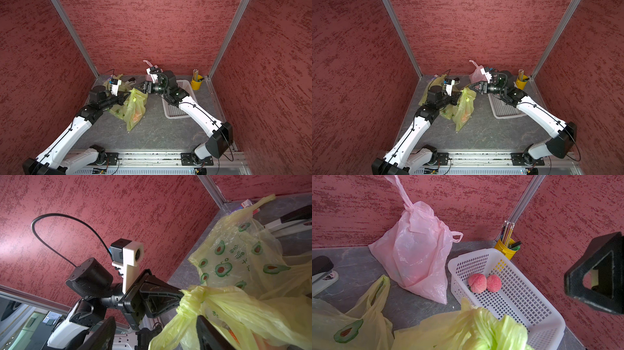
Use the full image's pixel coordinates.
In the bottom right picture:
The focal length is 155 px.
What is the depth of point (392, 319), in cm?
38.7
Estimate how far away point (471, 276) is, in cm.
53.0
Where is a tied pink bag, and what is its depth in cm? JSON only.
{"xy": [413, 256], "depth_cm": 39.5}
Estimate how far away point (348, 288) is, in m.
0.389
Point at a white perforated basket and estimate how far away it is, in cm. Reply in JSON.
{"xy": [554, 320], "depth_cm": 50.4}
